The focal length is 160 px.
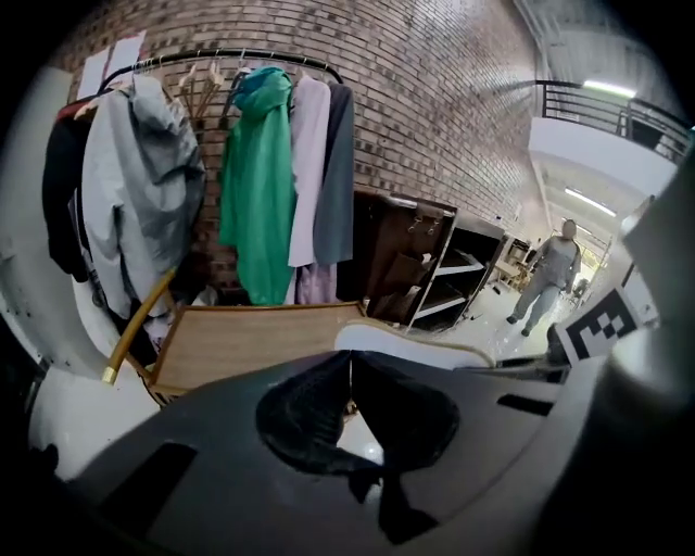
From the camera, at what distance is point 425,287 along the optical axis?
0.737m

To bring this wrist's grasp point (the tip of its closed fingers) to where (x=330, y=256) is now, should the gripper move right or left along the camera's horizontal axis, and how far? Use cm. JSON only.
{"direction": "left", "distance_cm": 6.0}

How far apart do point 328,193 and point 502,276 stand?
4.672m

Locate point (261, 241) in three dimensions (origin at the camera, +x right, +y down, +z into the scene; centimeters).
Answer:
(-23.9, -9.3, 41.6)

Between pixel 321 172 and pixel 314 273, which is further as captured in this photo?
pixel 314 273

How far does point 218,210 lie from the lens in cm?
64.1

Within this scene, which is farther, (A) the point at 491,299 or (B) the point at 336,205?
(A) the point at 491,299

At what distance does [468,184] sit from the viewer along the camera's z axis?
120.3cm

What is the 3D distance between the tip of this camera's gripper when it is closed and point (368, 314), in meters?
0.616

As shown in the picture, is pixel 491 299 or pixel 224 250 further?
pixel 491 299

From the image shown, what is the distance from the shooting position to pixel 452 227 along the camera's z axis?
59.6 cm

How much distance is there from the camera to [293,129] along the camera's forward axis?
34.7 centimetres

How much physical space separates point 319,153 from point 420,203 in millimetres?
341

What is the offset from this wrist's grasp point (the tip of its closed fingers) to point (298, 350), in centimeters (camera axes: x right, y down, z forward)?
(-14.5, 15.2, 30.8)

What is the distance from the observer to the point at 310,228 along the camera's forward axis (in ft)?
1.448

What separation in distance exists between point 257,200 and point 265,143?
141mm

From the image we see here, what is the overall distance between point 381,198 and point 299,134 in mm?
305

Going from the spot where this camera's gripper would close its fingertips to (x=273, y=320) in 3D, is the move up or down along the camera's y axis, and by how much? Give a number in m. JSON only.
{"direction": "down", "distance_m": 0.090}

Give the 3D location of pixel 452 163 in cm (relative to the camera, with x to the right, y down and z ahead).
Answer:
(81.8, -88.3, 101.9)

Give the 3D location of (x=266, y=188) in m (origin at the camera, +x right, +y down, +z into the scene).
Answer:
(-0.205, -0.219, 0.361)

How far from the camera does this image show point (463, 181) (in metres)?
1.161

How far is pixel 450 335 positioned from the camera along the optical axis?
1474 mm

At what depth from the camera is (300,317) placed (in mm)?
522

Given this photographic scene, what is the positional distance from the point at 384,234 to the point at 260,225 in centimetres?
39.1

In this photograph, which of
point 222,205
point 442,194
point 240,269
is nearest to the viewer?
point 240,269

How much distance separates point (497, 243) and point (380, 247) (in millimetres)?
1048

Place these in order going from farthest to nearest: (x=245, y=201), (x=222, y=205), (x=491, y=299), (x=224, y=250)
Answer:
1. (x=491, y=299)
2. (x=224, y=250)
3. (x=222, y=205)
4. (x=245, y=201)
